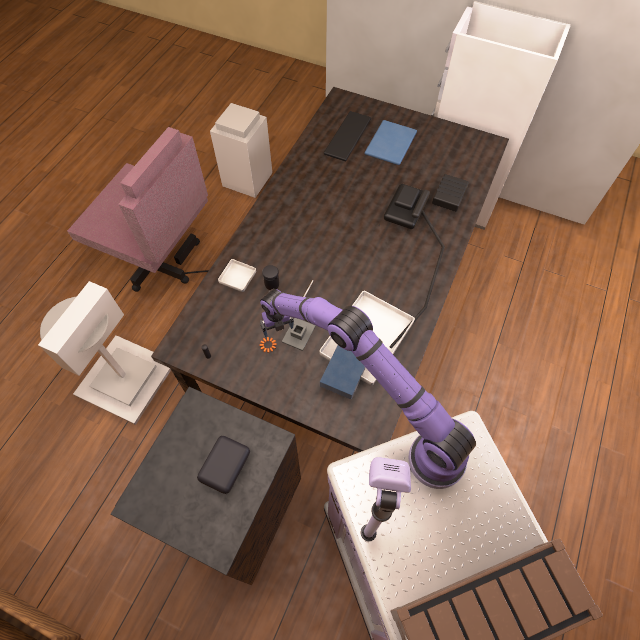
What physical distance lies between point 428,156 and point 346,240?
0.71m

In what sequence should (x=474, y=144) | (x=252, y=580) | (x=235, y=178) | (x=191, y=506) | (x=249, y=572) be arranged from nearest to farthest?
1. (x=191, y=506)
2. (x=249, y=572)
3. (x=252, y=580)
4. (x=474, y=144)
5. (x=235, y=178)

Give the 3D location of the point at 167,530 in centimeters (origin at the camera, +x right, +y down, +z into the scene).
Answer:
(-52.0, 71.7, 177.8)

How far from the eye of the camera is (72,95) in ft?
13.47

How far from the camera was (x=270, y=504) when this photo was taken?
2.01m

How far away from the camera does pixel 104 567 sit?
2464 mm

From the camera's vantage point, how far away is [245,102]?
406.8 centimetres

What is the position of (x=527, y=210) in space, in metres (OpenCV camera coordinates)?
(1.406, -0.742, 3.536)

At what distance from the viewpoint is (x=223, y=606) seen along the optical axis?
238.6 centimetres

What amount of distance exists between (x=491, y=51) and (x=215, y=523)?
2402 mm

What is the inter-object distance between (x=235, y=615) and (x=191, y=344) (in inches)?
49.51

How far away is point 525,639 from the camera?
4.574 feet

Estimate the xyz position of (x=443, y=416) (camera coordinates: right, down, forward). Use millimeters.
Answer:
(361, 282, 1526)

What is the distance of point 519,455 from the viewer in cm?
272.5

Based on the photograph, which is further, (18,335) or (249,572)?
(18,335)

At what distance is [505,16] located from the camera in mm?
2603

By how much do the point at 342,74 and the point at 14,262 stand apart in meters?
2.40

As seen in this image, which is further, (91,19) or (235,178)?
(91,19)

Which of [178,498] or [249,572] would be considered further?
[249,572]

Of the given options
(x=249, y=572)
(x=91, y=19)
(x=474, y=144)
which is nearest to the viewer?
(x=249, y=572)

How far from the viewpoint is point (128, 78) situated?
420.8cm

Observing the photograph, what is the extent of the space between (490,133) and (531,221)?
34.87 inches

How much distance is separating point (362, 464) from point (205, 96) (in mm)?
3408
